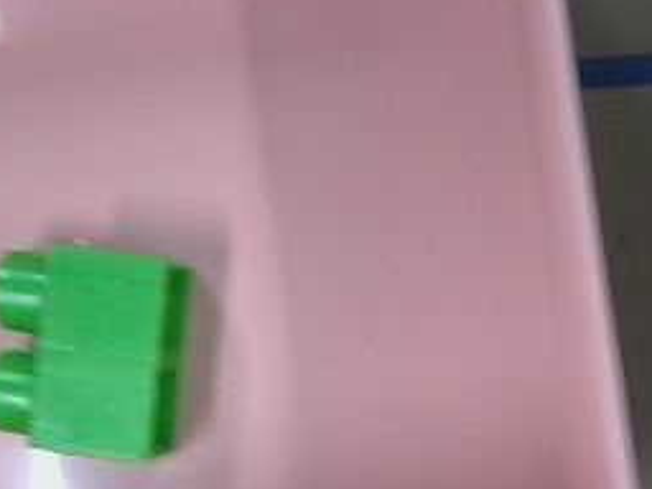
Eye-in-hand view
How far is pixel (227, 166) to pixel (434, 362)?
A: 0.06 metres B: 0.04 metres C: 0.10 metres
Answer:
C
Depth estimate for pixel (434, 362), please.
A: 0.70 metres B: 0.39 metres C: 0.22 metres
Answer:
B
Distance of pixel (131, 362) from camera < 0.19 metres?
A: Yes B: No
Answer:
B
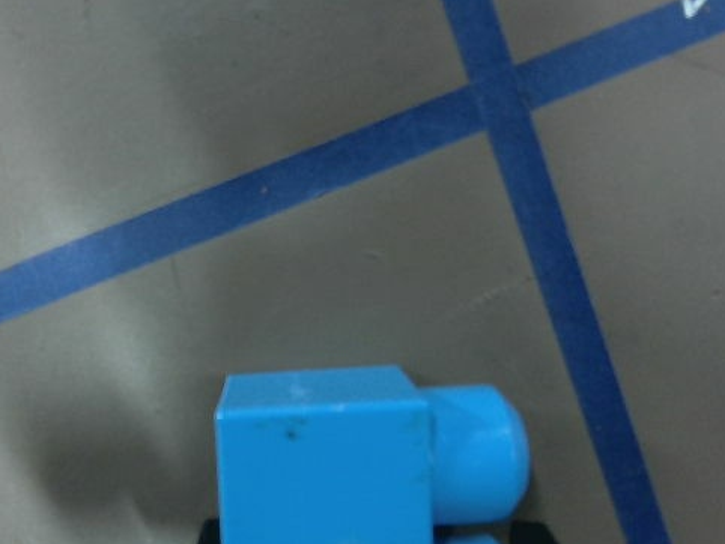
How far is pixel (263, 367) to pixel (621, 132)?
A: 0.15 metres B: 0.09 metres
Answer:
B
Depth estimate for pixel (263, 367), please.
A: 0.29 metres B: 0.55 metres C: 0.15 metres D: 1.07 metres
Answer:
C
Distance of pixel (134, 358) from camera < 0.3 metres?
A: No B: Yes
Answer:
B
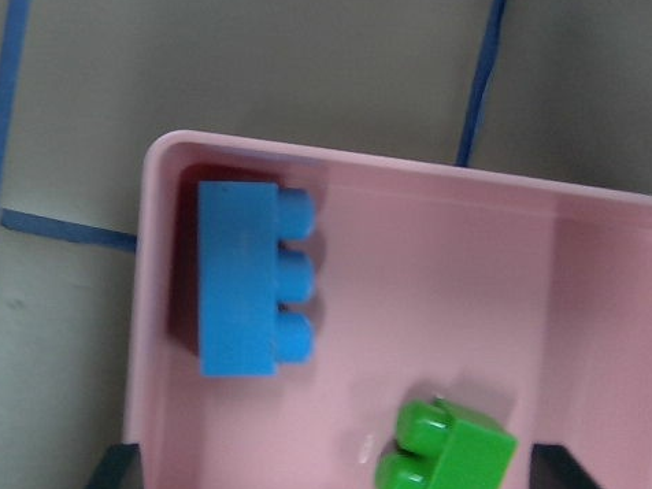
How far is pixel (532, 369) to pixel (19, 470)?
A: 0.18 metres B: 0.29 metres
Answer:
B
Depth estimate for pixel (91, 434), please.
A: 0.04 metres B: 0.16 metres C: 0.34 metres D: 0.08 metres
Answer:
C
Distance of pixel (96, 474) from camera < 0.2 metres?
A: Yes B: No
Answer:
A
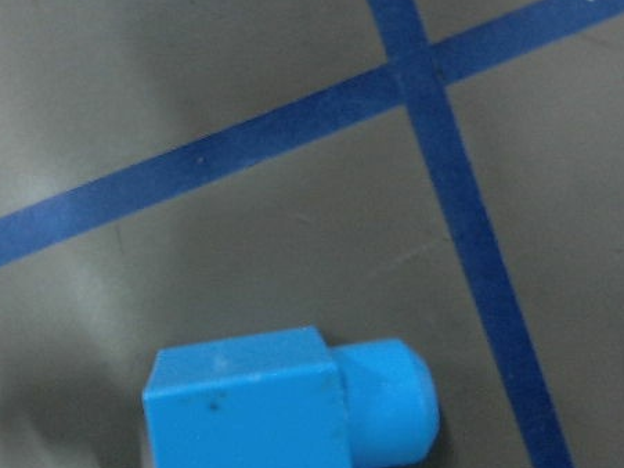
How far is pixel (468, 362) to pixel (122, 155)?
A: 0.18 metres B: 0.63 metres C: 0.10 metres D: 0.34 metres
Answer:
C
Depth estimate for pixel (407, 416), please.
A: 0.21 metres B: 0.13 metres C: 0.58 metres D: 0.35 metres
Answer:
B
Distance of pixel (516, 31) from camera < 0.09 metres?
A: Yes B: No
Answer:
B
